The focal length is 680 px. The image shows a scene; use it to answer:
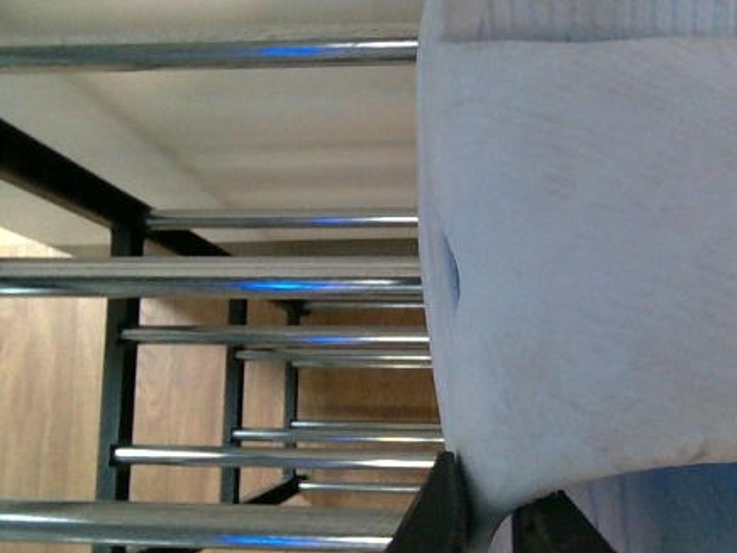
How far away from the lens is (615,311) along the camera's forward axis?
0.275ft

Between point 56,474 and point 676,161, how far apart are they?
72.6cm

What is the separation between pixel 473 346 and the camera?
9.0 cm

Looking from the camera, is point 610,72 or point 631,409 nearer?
point 631,409

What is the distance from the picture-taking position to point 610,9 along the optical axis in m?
0.127

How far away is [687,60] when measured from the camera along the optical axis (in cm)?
10.8

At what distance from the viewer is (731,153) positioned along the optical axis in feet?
0.319

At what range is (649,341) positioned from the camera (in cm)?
8.1

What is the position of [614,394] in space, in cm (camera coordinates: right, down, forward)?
(3.0, 1.4, 7.9)

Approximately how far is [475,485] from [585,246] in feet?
0.115

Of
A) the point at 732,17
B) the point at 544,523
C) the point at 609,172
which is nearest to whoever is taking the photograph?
the point at 544,523

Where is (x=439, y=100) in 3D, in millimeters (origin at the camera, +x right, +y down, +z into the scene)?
(12, -28, 111)

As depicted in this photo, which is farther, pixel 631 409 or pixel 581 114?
pixel 581 114

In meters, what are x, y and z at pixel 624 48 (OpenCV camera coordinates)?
(0.042, -0.037, 0.109)

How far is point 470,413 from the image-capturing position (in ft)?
0.282

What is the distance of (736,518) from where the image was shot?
11.9cm

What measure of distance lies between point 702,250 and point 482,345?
0.032 meters

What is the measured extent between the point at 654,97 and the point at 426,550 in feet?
0.251

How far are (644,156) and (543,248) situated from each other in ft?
0.073

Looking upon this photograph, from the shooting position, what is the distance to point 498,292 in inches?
3.57

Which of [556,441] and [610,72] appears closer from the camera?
[556,441]

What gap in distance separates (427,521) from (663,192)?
5.6 centimetres

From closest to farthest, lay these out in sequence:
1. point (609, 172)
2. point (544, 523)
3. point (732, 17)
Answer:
point (544, 523) → point (609, 172) → point (732, 17)
